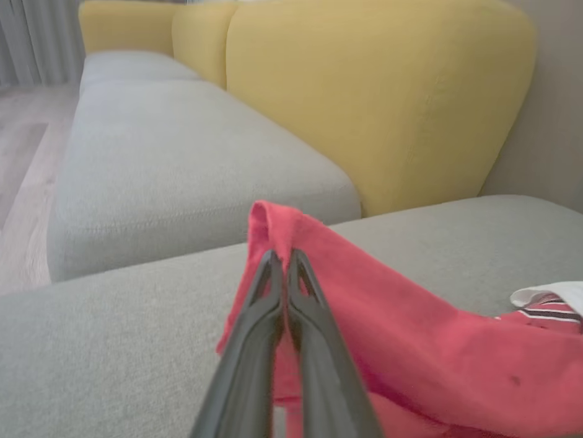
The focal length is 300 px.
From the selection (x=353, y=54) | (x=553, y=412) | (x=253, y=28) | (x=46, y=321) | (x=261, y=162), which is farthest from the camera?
(x=253, y=28)

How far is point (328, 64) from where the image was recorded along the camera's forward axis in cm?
73.3

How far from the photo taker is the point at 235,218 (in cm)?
50.2

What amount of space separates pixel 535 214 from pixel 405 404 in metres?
0.524

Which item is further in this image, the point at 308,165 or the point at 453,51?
the point at 308,165

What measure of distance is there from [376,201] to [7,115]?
2.483m

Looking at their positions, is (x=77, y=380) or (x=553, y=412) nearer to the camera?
(x=553, y=412)

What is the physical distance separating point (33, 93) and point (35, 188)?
6.360 feet

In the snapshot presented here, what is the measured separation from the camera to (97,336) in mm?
227

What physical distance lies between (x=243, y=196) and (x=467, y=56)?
44.1 cm

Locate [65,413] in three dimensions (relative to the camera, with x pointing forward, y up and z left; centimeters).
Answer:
(17.4, -12.2, 14.2)

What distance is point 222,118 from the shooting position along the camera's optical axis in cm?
80.8

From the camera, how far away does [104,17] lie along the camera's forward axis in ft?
6.942

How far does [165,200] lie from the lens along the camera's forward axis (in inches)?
18.54

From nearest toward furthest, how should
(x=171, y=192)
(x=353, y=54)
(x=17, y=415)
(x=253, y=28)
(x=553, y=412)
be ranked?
1. (x=553, y=412)
2. (x=17, y=415)
3. (x=171, y=192)
4. (x=353, y=54)
5. (x=253, y=28)

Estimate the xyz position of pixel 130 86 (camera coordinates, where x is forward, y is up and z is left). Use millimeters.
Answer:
(1082, 479, 582)

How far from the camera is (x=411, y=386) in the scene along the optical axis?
0.398 ft

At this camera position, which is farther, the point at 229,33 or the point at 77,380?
the point at 229,33

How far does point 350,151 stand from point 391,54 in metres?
0.204

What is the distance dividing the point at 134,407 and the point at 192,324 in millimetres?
73

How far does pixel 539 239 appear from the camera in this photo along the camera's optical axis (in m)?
0.415

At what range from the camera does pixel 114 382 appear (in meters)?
0.194

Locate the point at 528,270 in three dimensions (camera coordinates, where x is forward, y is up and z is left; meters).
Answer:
(0.343, -0.058, -0.271)
